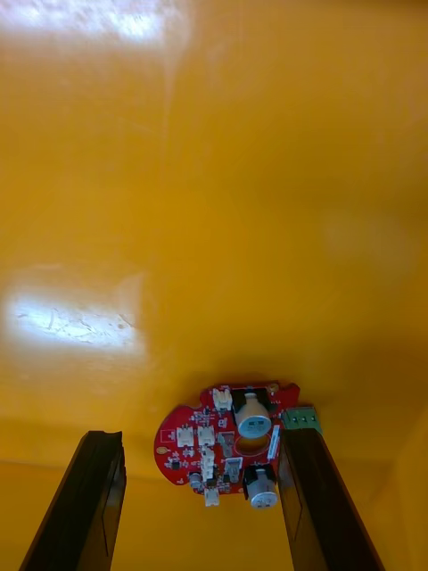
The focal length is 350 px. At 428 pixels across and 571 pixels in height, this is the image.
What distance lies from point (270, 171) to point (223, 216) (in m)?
0.025

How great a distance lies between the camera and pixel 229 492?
0.207m

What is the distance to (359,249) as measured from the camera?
0.477 feet

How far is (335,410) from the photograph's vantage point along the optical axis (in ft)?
0.615

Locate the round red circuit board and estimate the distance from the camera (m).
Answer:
[231,442], 0.181 m

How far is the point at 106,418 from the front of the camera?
199 millimetres

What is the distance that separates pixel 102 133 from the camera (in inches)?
5.10

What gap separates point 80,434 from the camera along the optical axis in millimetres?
206

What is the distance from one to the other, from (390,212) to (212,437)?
13.3 cm

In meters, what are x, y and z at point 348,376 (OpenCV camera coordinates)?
(0.072, 0.051, 0.177)

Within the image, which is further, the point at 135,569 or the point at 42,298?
the point at 135,569

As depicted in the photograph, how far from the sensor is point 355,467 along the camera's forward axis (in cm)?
20.8

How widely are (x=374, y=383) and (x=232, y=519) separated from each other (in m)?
0.123

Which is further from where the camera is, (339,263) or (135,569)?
(135,569)

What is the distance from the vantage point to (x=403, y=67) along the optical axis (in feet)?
0.380

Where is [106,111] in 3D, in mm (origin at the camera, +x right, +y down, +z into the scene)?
(-36, -60, 126)

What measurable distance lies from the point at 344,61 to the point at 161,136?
0.067 metres

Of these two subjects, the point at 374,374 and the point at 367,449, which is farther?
the point at 367,449
